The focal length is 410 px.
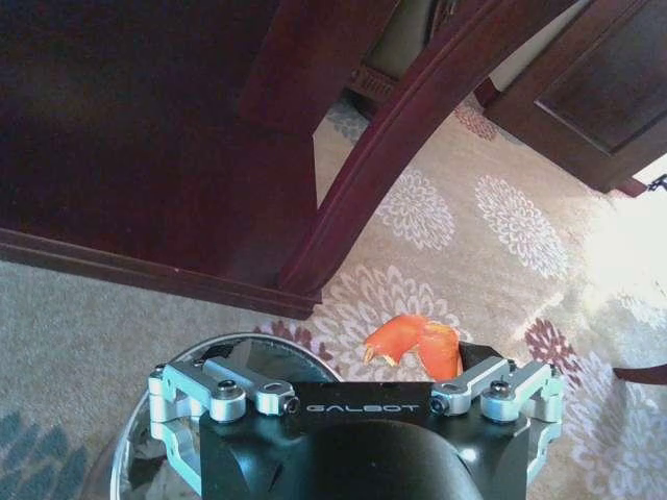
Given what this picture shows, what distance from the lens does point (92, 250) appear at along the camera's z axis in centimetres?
52.1

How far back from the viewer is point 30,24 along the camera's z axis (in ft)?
2.146

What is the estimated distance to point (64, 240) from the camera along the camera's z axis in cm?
50.9
